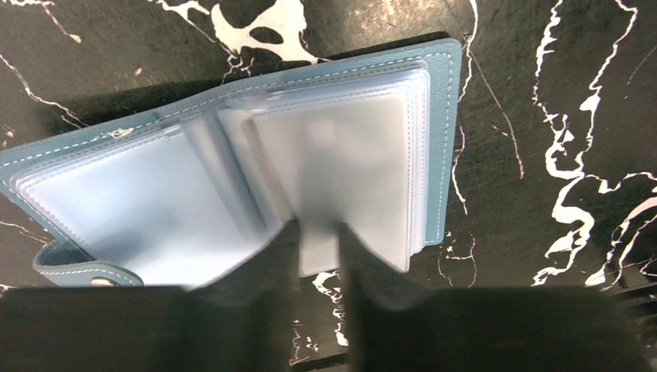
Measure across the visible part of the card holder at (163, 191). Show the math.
Actual size ≈ 16.4 cm
Opposite edges: (48, 229), (451, 149)
Apparent size = sqrt((451 - 48)^2 + (229 - 149)^2) = 411 px
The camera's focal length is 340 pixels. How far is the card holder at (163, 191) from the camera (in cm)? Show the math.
Distance = focal length * actual size / apparent size = 340 * 16.4 / 411 = 13.6 cm
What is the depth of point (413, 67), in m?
0.111
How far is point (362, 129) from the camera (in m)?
0.118
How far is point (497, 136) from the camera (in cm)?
13.7
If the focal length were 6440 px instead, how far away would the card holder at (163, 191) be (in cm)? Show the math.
Distance = focal length * actual size / apparent size = 6440 * 16.4 / 411 = 257.0 cm
